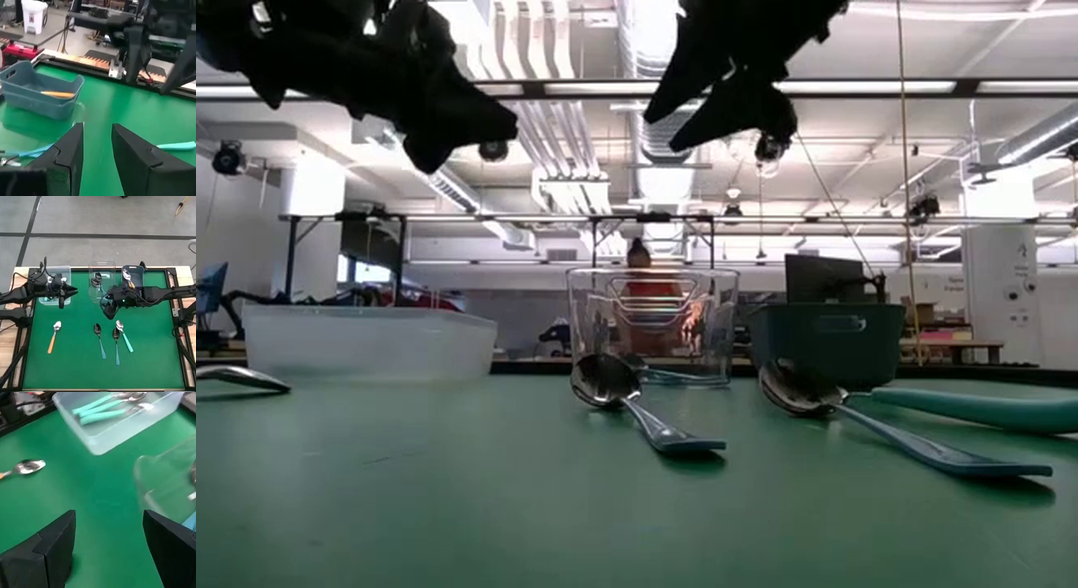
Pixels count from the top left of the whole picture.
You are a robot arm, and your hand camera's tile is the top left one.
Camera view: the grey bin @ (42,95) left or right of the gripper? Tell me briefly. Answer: Relative to the gripper, the grey bin @ (42,95) is on the left.
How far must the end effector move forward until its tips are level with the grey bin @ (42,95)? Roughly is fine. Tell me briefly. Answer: The along-axis distance from the fingertips to the grey bin @ (42,95) works out to 28cm.
